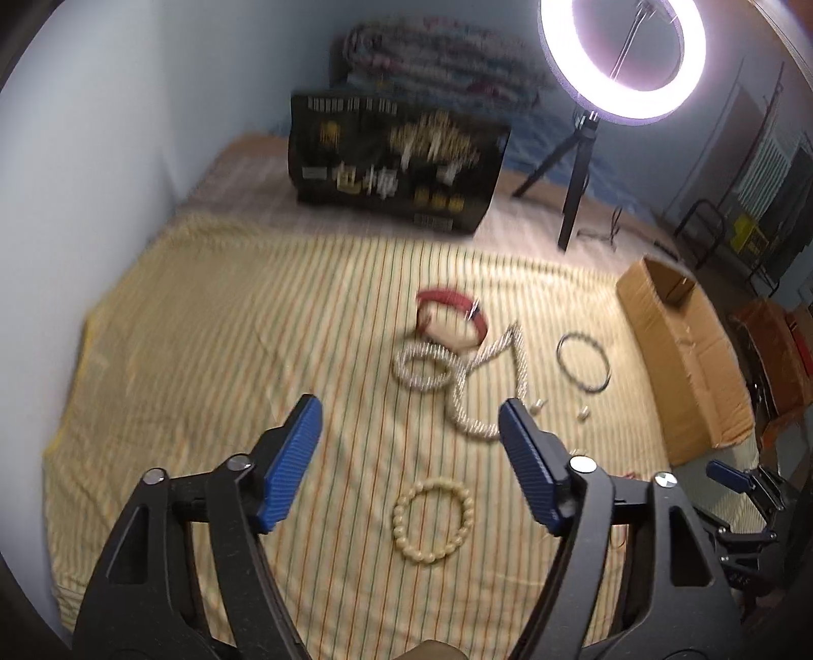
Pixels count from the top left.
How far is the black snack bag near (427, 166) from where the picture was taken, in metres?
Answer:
0.313 metres.
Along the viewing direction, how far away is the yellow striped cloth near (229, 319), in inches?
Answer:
9.5 inches.
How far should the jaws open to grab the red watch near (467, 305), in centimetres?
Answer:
6.0 centimetres.
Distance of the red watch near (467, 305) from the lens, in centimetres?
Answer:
23.2 centimetres.
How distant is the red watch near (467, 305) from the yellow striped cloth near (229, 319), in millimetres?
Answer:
199 millimetres.
